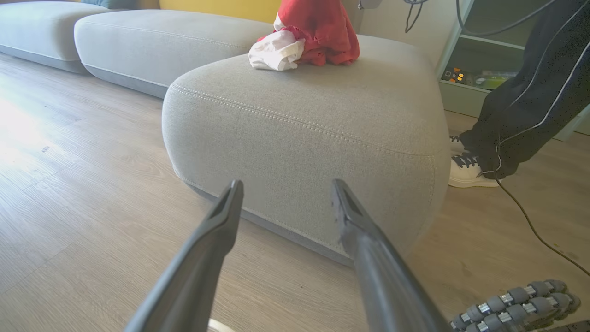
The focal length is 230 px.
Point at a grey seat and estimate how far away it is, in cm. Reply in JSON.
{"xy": [299, 115], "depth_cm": 36.6}
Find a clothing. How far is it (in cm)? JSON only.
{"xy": [318, 32], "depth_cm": 43.5}
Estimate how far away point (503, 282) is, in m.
0.54
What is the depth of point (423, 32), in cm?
137.3
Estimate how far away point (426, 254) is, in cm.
58.6
